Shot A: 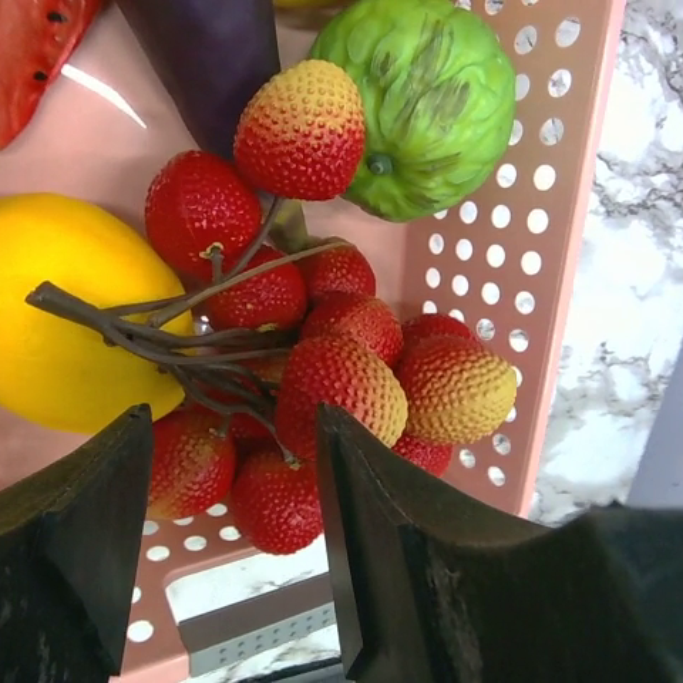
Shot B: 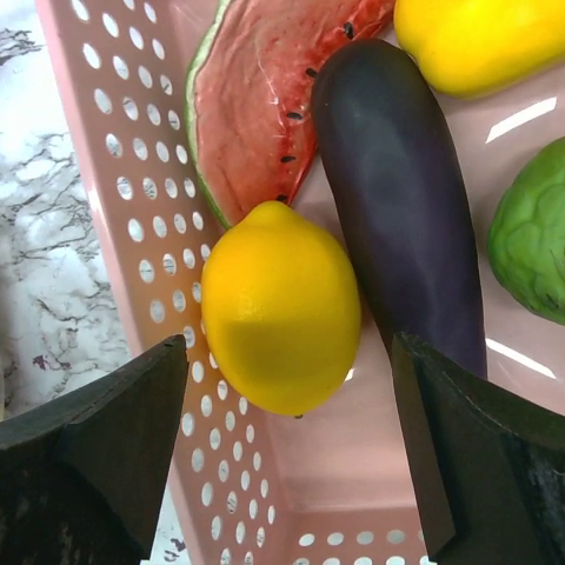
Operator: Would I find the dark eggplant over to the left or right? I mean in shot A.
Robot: left
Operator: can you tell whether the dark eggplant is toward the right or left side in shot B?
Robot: right
